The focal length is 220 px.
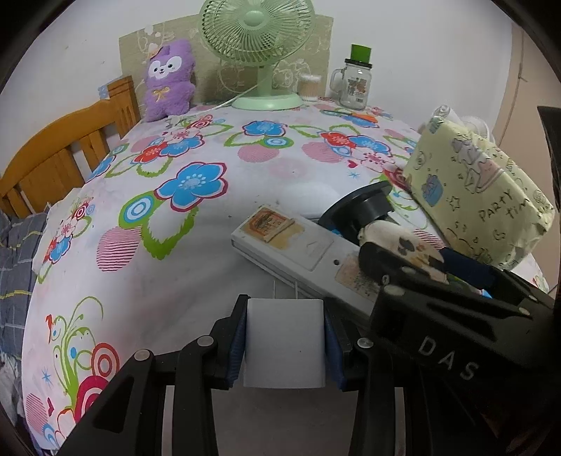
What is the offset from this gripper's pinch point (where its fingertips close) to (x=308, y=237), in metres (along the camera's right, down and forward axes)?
(0.017, -0.040, 0.013)

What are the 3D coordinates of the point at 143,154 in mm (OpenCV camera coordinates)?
(-222, -144, 270)

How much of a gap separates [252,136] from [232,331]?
0.954 feet

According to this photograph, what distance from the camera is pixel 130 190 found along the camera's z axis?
0.21 meters

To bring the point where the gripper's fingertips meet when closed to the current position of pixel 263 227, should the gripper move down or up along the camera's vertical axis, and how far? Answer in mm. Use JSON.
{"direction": "up", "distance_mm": 47}

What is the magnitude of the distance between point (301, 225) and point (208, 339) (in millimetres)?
100

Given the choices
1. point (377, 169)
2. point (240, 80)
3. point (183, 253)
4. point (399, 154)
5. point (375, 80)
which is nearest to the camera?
point (183, 253)

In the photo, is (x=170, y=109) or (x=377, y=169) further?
(x=170, y=109)

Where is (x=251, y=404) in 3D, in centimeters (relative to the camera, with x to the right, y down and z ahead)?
(-1.7, 8.7, 9.3)

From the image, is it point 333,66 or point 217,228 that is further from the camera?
point 333,66

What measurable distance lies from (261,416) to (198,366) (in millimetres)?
60

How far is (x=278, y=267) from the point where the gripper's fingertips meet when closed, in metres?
0.02

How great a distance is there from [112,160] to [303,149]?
33.1 centimetres

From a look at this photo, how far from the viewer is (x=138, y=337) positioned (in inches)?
4.33

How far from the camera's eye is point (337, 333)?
0.272 ft

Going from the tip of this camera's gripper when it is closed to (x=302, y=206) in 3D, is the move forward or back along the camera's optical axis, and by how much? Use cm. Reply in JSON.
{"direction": "forward", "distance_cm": 6.4}

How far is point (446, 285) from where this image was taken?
6.7cm

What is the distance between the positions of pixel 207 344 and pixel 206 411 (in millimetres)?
30

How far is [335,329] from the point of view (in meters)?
0.09

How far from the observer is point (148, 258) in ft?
0.49

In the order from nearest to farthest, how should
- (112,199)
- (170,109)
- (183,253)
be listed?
(183,253)
(112,199)
(170,109)

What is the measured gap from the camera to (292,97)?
42.3 centimetres

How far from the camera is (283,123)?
1.115 ft

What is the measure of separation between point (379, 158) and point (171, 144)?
32.2 cm

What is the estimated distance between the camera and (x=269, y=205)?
0.532ft

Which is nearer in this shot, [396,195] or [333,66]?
[396,195]

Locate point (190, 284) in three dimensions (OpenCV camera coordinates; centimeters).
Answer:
(-6.4, 2.7, 13.9)
